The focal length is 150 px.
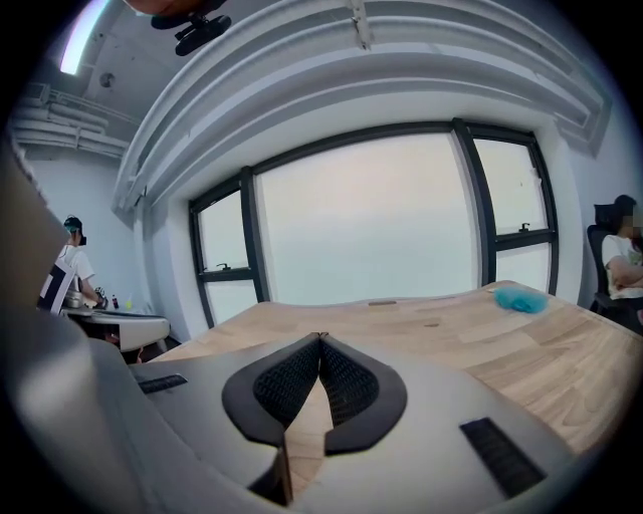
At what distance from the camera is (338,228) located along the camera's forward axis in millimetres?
981

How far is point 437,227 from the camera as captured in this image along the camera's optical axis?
0.801 m

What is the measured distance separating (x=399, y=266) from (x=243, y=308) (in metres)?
1.306

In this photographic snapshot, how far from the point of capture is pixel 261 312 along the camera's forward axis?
662mm

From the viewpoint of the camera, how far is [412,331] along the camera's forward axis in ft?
1.173

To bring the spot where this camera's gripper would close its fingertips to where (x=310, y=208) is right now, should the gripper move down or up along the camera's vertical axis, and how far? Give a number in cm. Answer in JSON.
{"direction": "up", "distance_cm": 38.6}

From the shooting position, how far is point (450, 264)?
0.794 metres

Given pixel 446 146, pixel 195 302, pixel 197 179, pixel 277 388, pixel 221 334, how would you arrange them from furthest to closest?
pixel 195 302, pixel 197 179, pixel 446 146, pixel 221 334, pixel 277 388

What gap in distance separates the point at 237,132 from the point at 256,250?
0.856 metres

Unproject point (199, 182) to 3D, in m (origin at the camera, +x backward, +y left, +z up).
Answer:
(-1.027, 1.079, 0.648)

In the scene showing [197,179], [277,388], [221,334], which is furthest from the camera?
[197,179]

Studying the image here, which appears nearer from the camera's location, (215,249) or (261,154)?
(261,154)

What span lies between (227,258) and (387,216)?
4.507 ft

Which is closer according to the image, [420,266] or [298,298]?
[420,266]

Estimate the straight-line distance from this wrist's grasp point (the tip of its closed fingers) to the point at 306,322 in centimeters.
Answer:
46.3

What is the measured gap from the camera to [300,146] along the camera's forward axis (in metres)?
0.935

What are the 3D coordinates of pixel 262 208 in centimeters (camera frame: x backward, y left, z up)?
(-112.9, 47.9, 38.2)

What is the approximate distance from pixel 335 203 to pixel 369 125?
57.4 cm

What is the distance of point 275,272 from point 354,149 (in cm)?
107.0

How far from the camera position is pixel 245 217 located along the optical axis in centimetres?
107.6

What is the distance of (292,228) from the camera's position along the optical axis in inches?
42.24

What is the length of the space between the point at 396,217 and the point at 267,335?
3.004ft

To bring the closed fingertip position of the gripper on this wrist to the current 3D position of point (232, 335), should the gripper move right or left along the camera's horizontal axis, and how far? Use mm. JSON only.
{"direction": "left", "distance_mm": 316}

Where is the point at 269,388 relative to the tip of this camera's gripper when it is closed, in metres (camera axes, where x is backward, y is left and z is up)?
(0.047, 0.020, -0.014)

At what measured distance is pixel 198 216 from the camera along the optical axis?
1347 millimetres

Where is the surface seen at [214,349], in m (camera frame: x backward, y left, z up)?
(-0.368, 0.339, -0.293)
